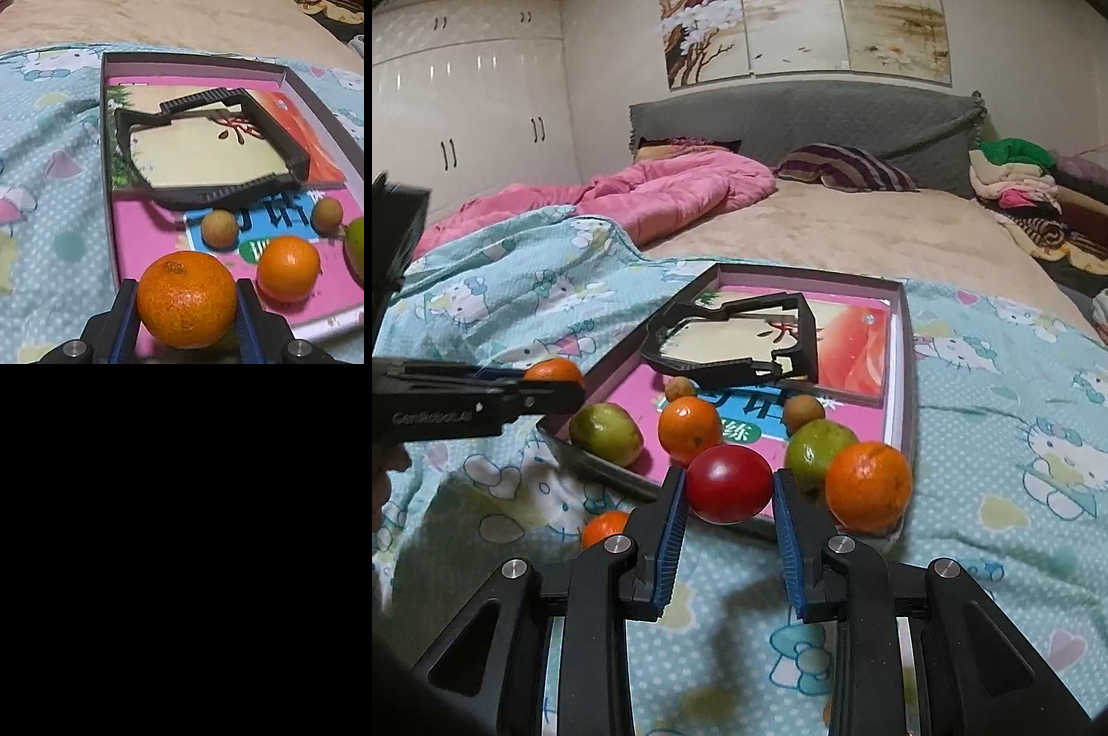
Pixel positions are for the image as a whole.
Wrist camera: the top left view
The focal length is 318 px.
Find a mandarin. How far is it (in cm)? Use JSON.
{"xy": [187, 299], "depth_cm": 10.1}
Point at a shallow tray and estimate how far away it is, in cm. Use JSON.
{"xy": [347, 149], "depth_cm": 28.2}
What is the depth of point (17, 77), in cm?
29.6
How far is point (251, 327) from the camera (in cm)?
9.0
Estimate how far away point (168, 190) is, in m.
0.21
